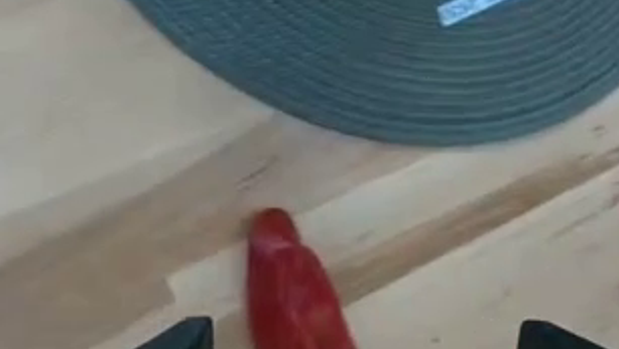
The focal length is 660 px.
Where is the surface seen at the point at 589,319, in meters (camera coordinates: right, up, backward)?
(0.141, -0.073, -0.319)

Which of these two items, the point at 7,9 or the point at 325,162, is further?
the point at 325,162

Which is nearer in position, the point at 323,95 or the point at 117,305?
the point at 117,305

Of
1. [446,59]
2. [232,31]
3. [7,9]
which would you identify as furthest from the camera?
[446,59]

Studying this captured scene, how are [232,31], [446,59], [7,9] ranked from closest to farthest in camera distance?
1. [7,9]
2. [232,31]
3. [446,59]

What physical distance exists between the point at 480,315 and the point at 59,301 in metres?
0.183

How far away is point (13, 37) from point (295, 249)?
0.128 meters

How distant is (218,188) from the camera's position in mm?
261

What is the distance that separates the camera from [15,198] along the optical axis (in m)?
0.236

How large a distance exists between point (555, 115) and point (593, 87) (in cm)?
2.8

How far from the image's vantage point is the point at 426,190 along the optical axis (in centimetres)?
29.2

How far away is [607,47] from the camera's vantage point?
0.328m

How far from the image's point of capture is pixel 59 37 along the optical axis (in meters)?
0.245

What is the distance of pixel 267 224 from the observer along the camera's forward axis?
25.7 cm

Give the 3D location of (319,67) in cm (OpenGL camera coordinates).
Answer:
(0.4, 4.4, -27.7)

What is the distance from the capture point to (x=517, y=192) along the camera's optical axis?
0.308 m

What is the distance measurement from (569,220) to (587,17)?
10.0 centimetres

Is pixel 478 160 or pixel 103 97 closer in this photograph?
pixel 103 97

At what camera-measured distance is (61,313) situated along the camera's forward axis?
0.784 feet

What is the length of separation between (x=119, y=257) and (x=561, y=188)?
0.683 feet

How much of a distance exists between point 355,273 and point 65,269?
11.7 cm

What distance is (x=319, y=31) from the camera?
10.93 inches

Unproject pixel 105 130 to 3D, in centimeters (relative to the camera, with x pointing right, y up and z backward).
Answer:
(-7.6, 1.6, -24.8)
